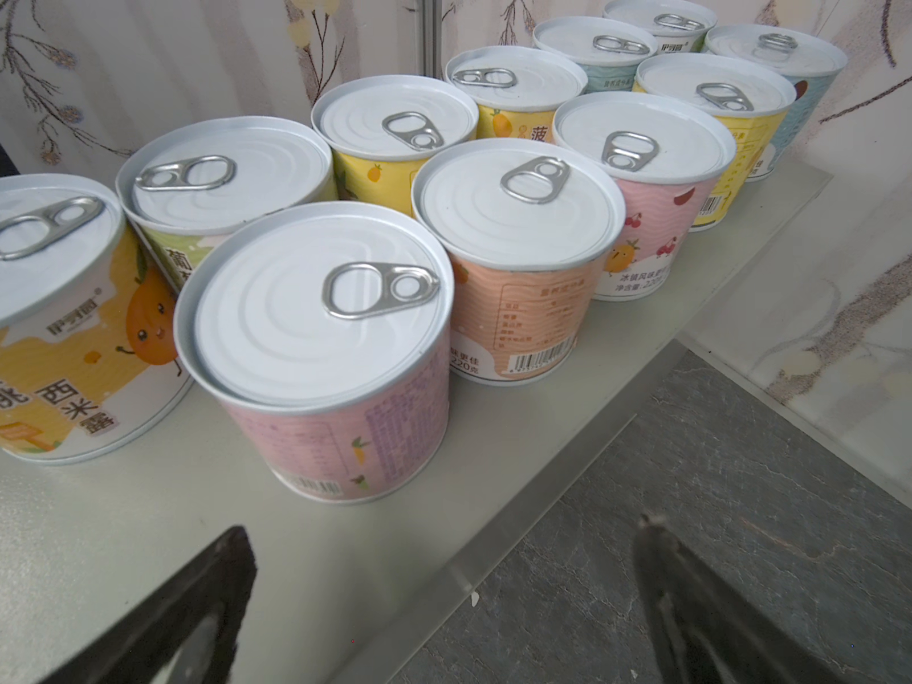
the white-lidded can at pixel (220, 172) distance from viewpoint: 0.149 m.
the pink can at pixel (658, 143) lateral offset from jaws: 0.093 m right.
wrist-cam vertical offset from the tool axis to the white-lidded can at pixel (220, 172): 0.071 m up.
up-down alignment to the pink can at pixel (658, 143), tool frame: 0.079 m up.
